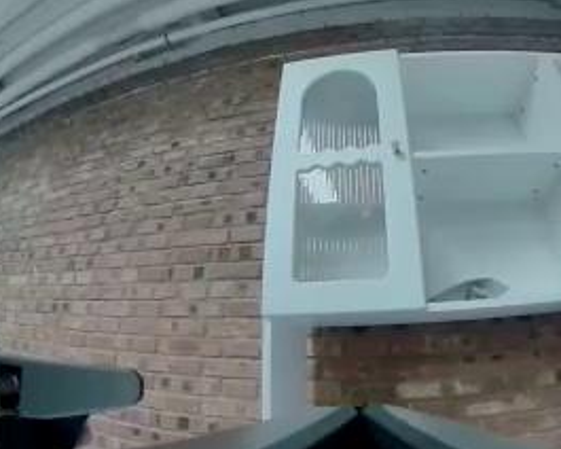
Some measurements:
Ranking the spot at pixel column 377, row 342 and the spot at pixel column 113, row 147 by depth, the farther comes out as the spot at pixel column 113, row 147.
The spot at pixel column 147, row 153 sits 1352 millimeters from the camera.
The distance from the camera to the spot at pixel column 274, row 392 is 553 millimeters.
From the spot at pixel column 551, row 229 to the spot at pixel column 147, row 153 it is 1466 millimeters.
